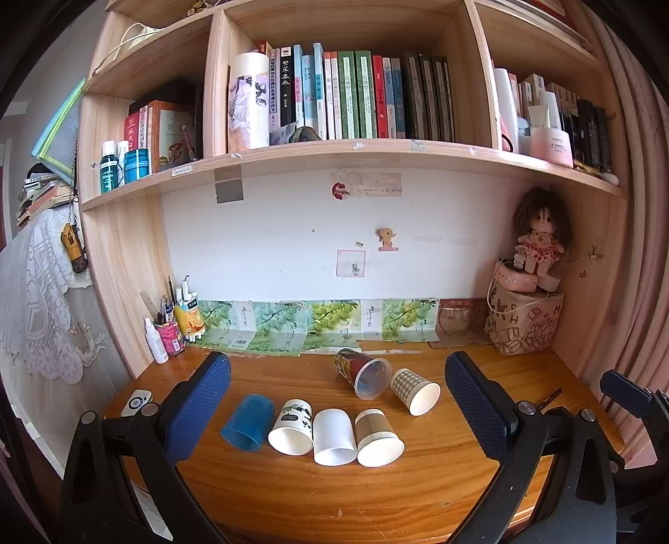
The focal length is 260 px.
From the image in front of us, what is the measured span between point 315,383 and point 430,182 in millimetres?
530

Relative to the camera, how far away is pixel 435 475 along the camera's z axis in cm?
29.2

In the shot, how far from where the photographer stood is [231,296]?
0.704 meters

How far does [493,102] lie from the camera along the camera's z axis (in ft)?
0.764

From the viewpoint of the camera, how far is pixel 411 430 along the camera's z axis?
38.9cm

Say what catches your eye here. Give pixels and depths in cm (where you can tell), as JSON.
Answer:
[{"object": "doll", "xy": [541, 250], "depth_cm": 46.6}, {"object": "white remote", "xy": [136, 401], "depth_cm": 39.8}, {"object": "brown-banded paper cup", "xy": [378, 437], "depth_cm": 31.5}, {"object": "wooden desk", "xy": [334, 493], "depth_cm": 28.1}, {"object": "plain white cup", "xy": [332, 437], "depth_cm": 33.5}, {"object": "red printed sleeve", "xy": [361, 373]}]

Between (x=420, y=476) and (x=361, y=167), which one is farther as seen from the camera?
(x=361, y=167)

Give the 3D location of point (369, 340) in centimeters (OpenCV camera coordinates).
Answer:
(9.2, 16.1, 67.4)

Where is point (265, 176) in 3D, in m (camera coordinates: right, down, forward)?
(-0.170, -0.253, 0.578)

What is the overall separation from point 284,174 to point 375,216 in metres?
0.242

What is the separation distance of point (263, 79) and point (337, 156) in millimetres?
174

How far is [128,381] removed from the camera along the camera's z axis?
49.1 centimetres

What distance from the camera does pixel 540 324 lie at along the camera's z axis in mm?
499

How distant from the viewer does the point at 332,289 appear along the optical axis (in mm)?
670

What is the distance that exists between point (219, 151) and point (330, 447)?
0.454 meters

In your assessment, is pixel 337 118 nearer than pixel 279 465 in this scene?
No

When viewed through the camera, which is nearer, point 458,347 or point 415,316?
point 458,347

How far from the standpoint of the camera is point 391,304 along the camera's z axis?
0.671m
